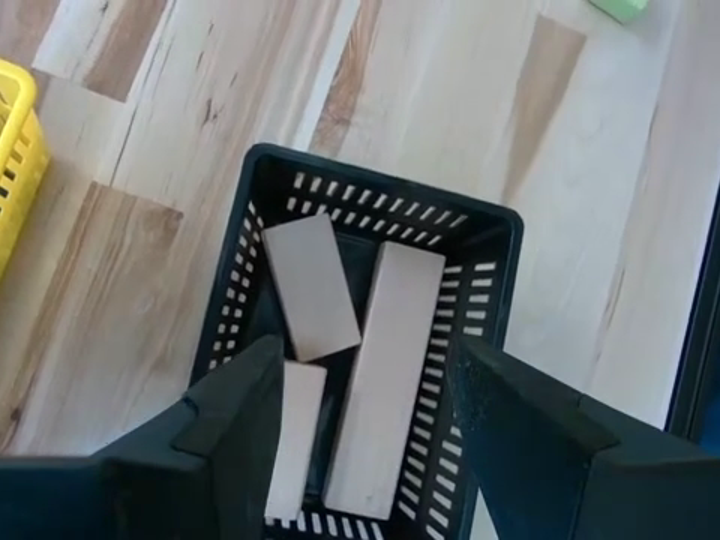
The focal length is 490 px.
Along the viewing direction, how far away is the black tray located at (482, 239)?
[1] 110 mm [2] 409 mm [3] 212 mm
[3] 212 mm
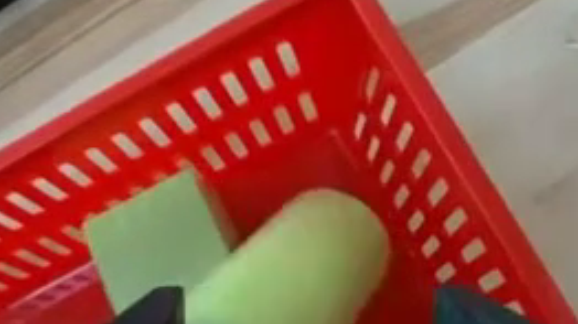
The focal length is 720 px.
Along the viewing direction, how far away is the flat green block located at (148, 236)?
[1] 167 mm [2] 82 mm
[1] 167 mm
